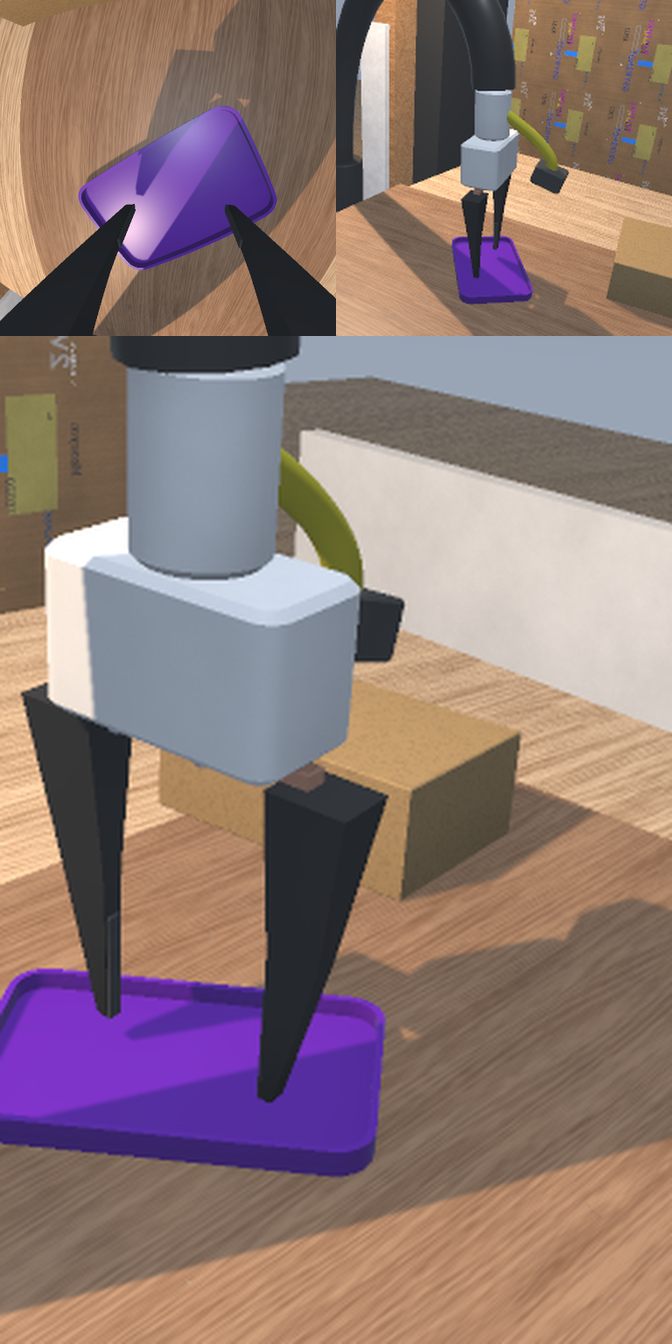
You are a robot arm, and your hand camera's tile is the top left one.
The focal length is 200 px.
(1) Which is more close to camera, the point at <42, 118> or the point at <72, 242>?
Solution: the point at <42, 118>
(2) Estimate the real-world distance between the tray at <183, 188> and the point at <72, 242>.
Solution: 135 millimetres
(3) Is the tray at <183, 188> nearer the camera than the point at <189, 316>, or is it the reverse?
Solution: the tray at <183, 188>
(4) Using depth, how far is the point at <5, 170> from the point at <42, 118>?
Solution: 86 millimetres
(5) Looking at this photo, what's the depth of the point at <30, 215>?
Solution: 184 millimetres
